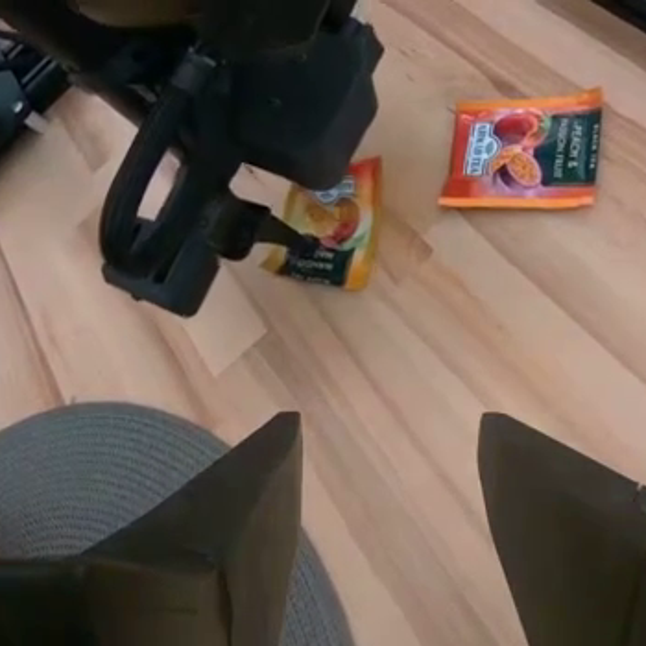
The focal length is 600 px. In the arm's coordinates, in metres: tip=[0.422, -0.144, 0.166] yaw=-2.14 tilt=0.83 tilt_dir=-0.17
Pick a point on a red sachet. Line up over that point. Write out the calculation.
Red sachet: at (521, 150)
Where the gripper would land: (524, 518)
Gap right in the image ~ 0.020 m
Gap up in the image ~ 0.178 m
Image right, in the arm's axes = (cos(yaw), sin(yaw)) = (cos(-2.14), sin(-2.14)) = (-0.539, -0.842)
Image up, in the arm's axes = (-sin(yaw), cos(yaw)) = (0.842, -0.539)
Move = gap right * image right + gap up * image up = 0.020 * (-0.539, -0.842) + 0.178 * (0.842, -0.539) = (0.139, -0.113) m
New position = tip + move = (0.422, -0.144) + (0.139, -0.113) = (0.561, -0.257) m
Length of the move = sqrt(0.139**2 + (-0.113)**2) = 0.179 m
Lined up to begin with (within 0.02 m)? 0.179 >= 0.02, so no
